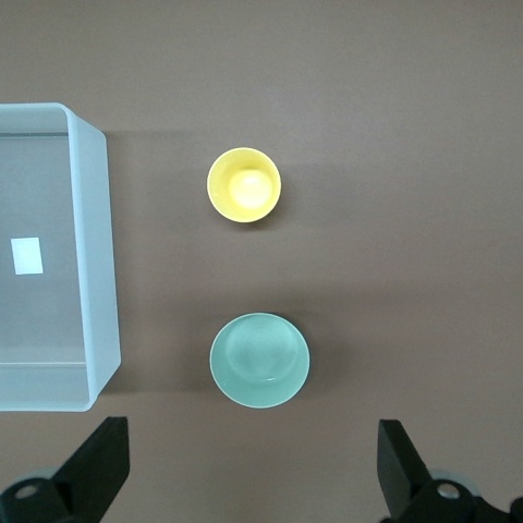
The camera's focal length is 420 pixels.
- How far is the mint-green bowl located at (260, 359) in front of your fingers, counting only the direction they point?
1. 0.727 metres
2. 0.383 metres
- 2
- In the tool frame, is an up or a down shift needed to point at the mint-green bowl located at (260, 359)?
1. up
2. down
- 2
